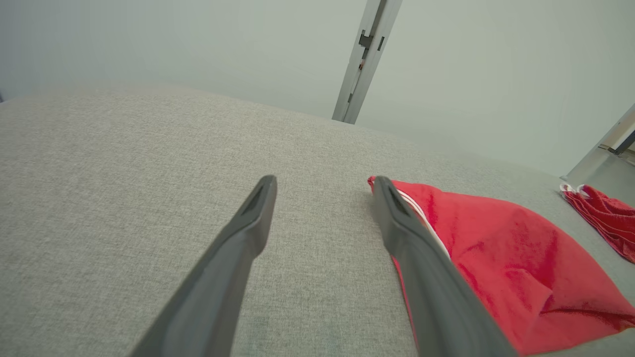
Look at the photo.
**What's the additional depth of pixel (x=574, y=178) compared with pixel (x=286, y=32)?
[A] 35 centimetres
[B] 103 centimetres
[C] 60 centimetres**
[A] 35 centimetres

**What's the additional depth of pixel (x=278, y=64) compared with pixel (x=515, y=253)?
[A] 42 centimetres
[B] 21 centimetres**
[A] 42 centimetres

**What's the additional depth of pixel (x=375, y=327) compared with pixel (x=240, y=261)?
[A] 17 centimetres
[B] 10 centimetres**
[B] 10 centimetres

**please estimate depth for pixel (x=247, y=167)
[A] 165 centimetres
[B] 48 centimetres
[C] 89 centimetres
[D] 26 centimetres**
[D] 26 centimetres

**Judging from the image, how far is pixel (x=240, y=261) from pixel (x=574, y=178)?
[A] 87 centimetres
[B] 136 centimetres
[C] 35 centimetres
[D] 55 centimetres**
[B] 136 centimetres

